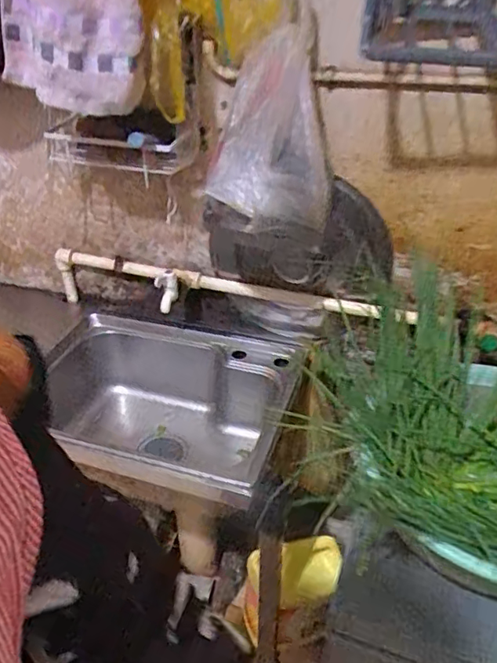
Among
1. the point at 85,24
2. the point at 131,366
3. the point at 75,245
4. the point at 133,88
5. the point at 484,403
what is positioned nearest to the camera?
the point at 85,24

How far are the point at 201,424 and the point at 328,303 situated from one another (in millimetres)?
371

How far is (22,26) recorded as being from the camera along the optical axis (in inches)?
26.09

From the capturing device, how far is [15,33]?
2.206ft

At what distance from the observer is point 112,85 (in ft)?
2.231

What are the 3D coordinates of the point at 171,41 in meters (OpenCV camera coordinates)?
(-0.095, -0.350, 0.687)

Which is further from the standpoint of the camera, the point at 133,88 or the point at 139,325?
the point at 139,325

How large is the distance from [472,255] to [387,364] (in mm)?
300

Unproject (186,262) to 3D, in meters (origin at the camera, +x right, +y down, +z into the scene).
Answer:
(-0.124, -0.133, 1.077)

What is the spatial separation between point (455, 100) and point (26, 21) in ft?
1.831

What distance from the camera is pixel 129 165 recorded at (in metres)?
0.820

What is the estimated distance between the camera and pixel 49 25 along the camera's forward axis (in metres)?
0.633

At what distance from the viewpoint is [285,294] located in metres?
1.038

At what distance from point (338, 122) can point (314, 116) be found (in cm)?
11.3

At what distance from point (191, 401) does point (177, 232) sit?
0.355 meters

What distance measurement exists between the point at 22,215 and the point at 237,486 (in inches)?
26.33

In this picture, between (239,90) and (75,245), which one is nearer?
(239,90)

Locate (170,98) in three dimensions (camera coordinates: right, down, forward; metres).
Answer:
(-0.104, -0.307, 0.743)

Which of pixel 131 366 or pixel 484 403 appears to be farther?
pixel 131 366

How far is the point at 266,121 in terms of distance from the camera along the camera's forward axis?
805mm

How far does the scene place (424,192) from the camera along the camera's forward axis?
2.987 feet

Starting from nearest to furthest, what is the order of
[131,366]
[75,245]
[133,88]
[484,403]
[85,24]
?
[85,24]
[133,88]
[484,403]
[75,245]
[131,366]

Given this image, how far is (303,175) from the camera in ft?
2.610
